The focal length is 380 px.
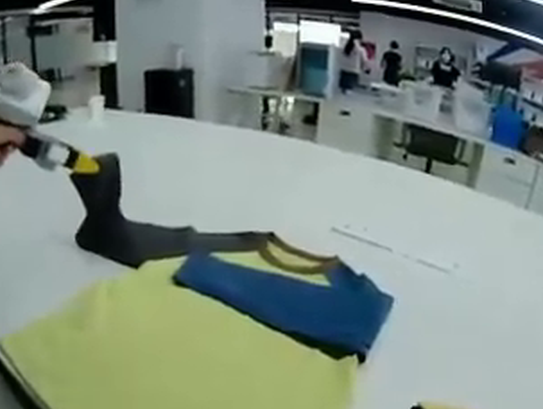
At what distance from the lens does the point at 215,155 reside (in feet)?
3.61

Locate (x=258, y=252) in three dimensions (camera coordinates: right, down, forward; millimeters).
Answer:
(-20, 77, 615)

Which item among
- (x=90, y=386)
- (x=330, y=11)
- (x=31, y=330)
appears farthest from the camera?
(x=330, y=11)

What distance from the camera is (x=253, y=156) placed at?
3.641ft

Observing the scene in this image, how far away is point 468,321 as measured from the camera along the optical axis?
500 mm

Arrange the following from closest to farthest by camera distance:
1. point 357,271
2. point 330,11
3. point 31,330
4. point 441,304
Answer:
1. point 31,330
2. point 441,304
3. point 357,271
4. point 330,11

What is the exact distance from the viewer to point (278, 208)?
0.79 meters

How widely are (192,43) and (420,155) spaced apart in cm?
219.9

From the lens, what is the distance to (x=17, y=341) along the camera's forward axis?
0.35m

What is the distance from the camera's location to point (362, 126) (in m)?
2.54

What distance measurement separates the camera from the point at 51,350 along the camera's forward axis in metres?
0.35

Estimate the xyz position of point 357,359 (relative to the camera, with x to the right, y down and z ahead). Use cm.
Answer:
(10.6, 17.3, 40.5)

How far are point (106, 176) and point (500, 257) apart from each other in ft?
2.55

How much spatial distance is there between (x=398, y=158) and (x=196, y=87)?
1935mm

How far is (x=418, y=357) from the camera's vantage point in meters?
0.42

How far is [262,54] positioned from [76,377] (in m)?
2.79

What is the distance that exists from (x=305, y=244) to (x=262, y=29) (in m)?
3.39

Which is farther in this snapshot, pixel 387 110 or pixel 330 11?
pixel 330 11

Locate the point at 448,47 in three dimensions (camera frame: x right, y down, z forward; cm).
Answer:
(337.5, -288.9, 601.4)

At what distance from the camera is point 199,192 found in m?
0.83

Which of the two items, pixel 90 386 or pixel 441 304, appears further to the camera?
pixel 441 304

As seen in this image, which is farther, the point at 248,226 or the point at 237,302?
the point at 248,226

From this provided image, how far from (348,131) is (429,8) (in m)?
5.15
